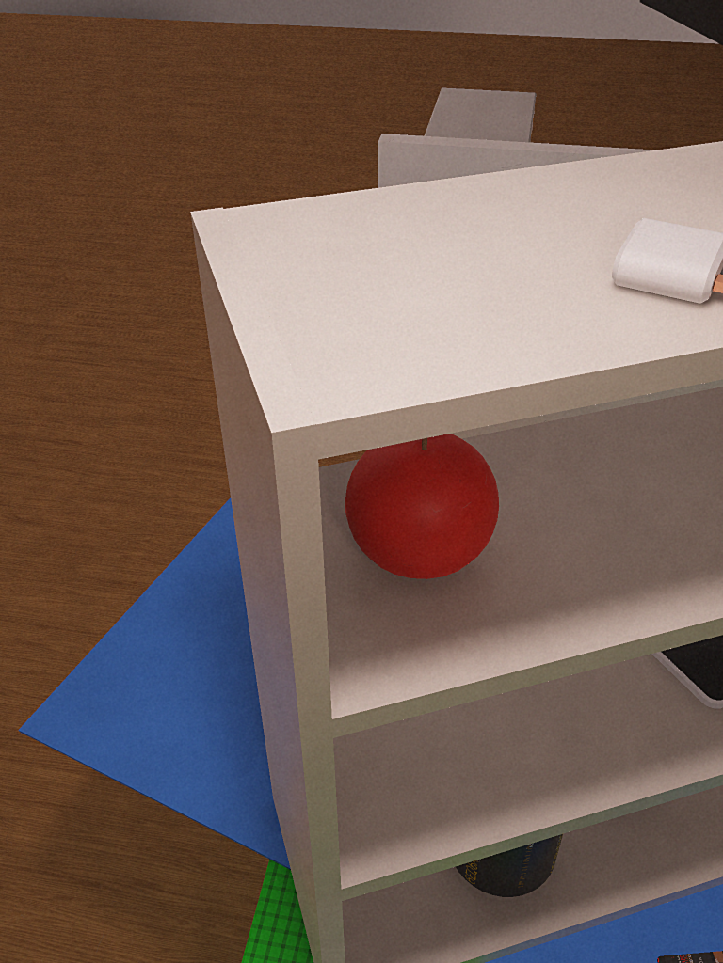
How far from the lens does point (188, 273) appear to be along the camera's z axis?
270.1cm

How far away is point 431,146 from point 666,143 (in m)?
2.914

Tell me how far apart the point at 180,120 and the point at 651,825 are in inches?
138.64

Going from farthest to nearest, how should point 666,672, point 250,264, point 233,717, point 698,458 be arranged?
point 233,717 > point 666,672 > point 698,458 > point 250,264

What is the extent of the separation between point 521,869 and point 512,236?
44.7 cm

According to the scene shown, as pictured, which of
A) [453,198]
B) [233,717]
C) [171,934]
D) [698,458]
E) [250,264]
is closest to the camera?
[250,264]

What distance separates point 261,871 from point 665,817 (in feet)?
2.630

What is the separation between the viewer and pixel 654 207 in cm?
40.9

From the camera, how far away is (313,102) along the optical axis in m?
3.778

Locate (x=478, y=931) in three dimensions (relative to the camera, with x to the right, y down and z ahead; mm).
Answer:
(83, 319, 647)

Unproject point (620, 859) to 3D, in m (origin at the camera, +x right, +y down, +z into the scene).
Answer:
(0.194, 0.283, 0.686)

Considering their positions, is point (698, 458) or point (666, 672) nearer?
point (698, 458)

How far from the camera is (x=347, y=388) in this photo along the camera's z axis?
307 millimetres

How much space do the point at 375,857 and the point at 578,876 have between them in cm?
23.1

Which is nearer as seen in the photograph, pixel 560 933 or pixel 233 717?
pixel 560 933

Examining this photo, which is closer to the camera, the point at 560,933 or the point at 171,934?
the point at 560,933

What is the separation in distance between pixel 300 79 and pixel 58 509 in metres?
2.780

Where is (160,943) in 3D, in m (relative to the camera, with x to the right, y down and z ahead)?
(-0.278, 0.641, 1.266)

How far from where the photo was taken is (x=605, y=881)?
0.673m

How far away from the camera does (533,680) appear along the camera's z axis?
0.427 meters

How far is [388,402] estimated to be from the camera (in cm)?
30.1

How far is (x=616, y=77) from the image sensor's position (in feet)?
13.058

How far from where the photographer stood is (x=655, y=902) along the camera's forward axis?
66.8 cm
